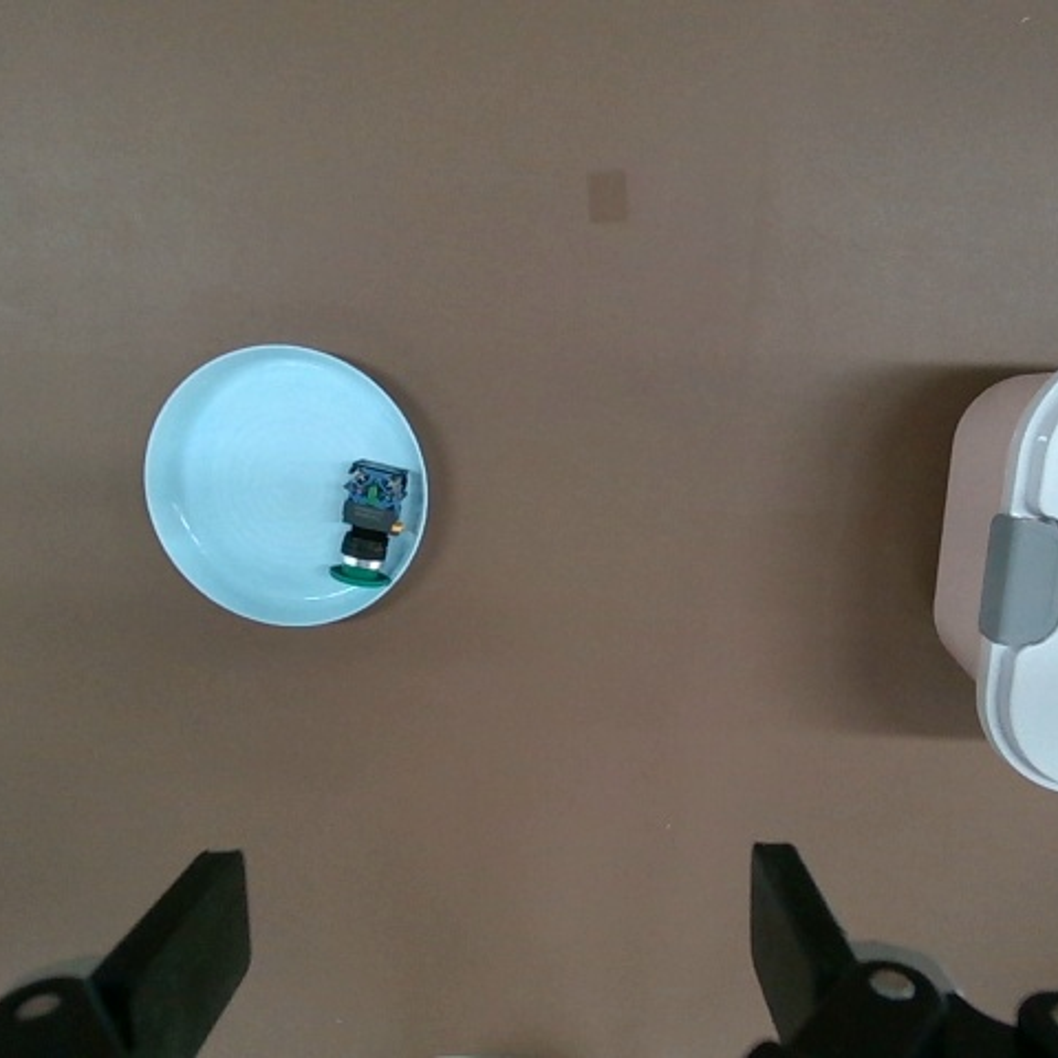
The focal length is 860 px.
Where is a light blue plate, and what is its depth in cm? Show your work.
Location: (258, 435)
Edge pixels: (286, 347), (286, 624)
Apparent size = 624 − 347 = 277 px
Physical size ≈ 18.2 cm
Distance = focal length × physical size / apparent size = 860 × 18.2 / 277 = 56.5 cm
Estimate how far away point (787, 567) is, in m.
0.576
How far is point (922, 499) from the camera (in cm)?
56.3
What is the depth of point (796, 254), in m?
0.530
